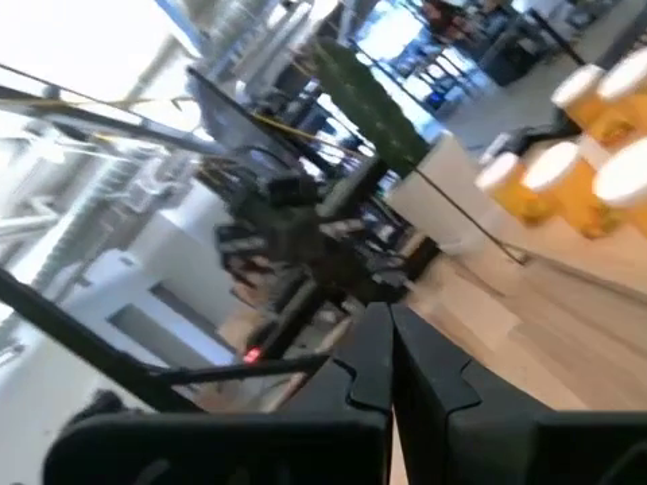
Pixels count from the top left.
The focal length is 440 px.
estimated depth of the surface at (245, 271) (millimetres): 543
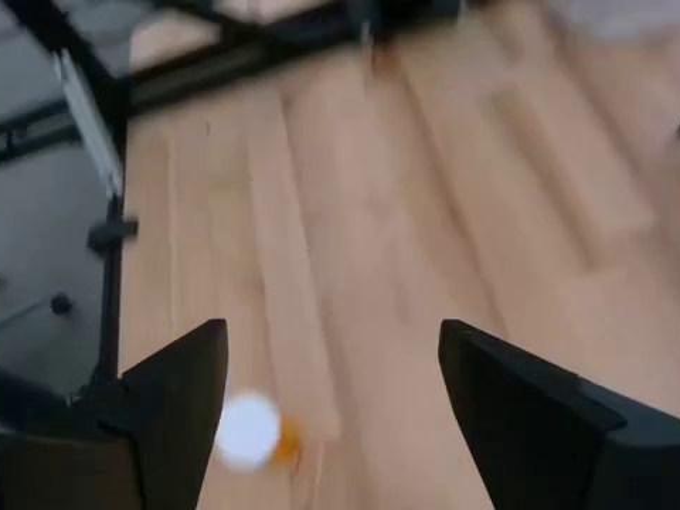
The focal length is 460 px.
estimated depth of the surface at (659, 190) (millimetres): 390
